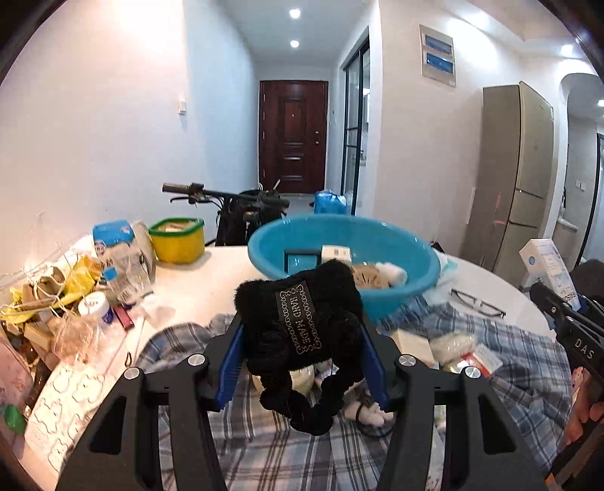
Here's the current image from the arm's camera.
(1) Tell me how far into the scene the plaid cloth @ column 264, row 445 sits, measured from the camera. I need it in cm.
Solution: ~17.6 cm
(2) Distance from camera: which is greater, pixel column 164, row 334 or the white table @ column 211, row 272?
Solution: The white table @ column 211, row 272
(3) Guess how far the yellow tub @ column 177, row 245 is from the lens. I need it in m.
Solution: ~0.484 m
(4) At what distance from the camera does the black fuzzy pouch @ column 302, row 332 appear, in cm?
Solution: ~9.5 cm
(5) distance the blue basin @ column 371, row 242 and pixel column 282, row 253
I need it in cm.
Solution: ~21.0 cm
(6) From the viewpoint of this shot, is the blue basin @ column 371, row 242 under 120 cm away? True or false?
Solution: True
